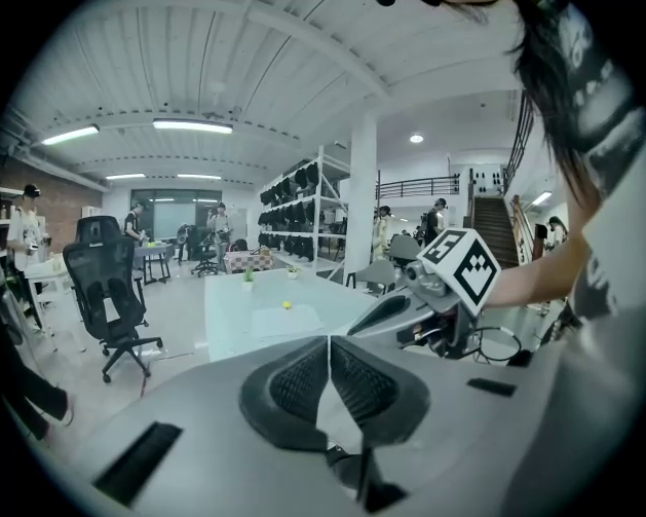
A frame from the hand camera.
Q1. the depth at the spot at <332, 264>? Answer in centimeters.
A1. Approximately 205.3 centimeters.

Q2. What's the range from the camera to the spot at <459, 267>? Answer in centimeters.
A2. That's 12.1 centimeters.

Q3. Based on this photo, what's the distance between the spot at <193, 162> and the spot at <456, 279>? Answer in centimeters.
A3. Looks like 548.1 centimeters.

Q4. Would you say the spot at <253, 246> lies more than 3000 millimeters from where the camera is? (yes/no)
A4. Yes.

